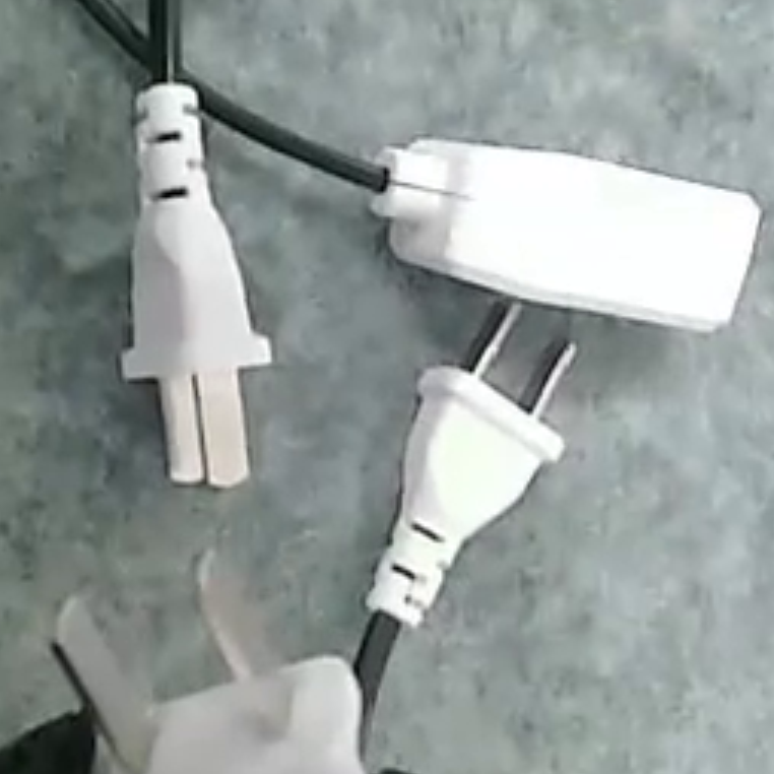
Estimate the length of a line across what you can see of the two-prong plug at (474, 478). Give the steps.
True size ≈ 1.9 cm
Endpoints: (412, 426), (510, 508)
Size in the image = √((510 − 412)² + (508 − 426)²) = 128 px
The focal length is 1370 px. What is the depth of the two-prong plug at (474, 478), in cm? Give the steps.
Depth = focal length × true size ÷ size in the image = 1370 × 1.9 ÷ 128 = 20.3 cm
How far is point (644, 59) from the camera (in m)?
0.221
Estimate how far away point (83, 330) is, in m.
0.182
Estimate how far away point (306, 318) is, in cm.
19.8
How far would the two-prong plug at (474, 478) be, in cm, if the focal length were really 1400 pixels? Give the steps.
Depth = focal length × true size ÷ size in the image = 1400 × 1.9 ÷ 128 = 20.8 cm
